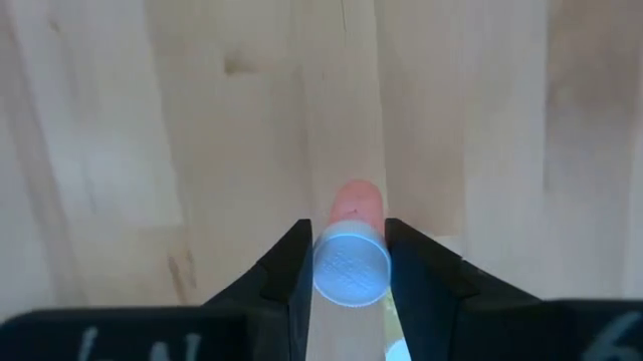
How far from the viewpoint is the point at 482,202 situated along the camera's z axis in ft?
0.641

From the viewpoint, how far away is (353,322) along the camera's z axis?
0.222 meters

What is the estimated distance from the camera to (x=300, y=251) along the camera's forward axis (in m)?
0.079

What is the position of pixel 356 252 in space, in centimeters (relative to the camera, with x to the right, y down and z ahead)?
(1.0, 2.1, 9.4)

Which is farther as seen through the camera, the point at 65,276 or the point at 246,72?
the point at 65,276

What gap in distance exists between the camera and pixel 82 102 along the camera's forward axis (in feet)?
0.716

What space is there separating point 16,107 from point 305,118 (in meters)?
0.209

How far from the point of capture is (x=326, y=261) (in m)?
0.096

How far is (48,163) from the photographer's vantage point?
231mm

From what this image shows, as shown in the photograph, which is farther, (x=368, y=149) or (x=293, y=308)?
(x=368, y=149)

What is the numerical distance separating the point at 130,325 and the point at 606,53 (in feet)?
0.780

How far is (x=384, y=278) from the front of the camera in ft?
0.317

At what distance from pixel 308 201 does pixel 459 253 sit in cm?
10.2

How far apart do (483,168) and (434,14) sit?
94 mm

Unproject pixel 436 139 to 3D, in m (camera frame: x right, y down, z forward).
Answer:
(0.069, -0.023, 0.192)

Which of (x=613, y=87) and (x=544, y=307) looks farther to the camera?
(x=613, y=87)

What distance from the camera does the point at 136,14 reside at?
7.95 inches

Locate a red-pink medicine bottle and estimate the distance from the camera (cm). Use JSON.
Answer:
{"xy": [351, 250], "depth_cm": 9.4}
